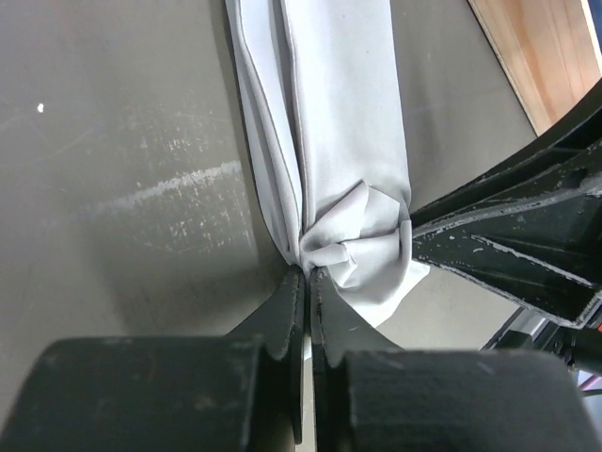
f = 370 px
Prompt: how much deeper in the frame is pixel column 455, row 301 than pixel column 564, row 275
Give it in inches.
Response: Measured from the camera, pixel column 455, row 301 sits behind pixel column 564, row 275 by 3.8 inches.

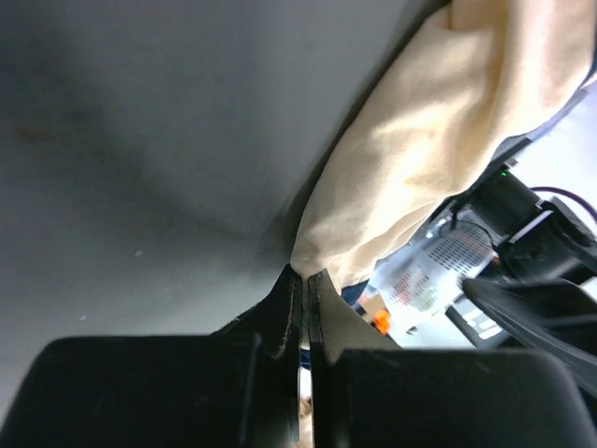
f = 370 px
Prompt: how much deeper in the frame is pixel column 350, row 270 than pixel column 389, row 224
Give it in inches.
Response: Measured from the camera, pixel column 350, row 270 sits behind pixel column 389, row 224 by 1.3 inches.

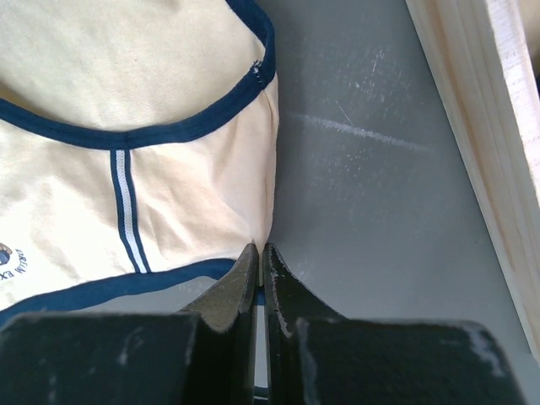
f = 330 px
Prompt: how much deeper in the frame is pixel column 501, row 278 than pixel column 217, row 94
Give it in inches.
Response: Measured from the camera, pixel column 501, row 278 sits behind pixel column 217, row 94 by 1.8 inches.

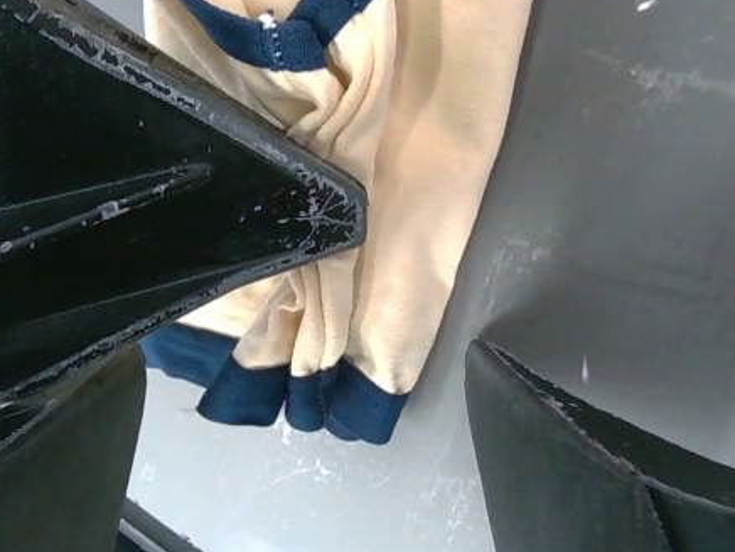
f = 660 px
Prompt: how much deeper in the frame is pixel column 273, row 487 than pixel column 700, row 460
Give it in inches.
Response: Measured from the camera, pixel column 273, row 487 sits behind pixel column 700, row 460 by 4.4 inches.

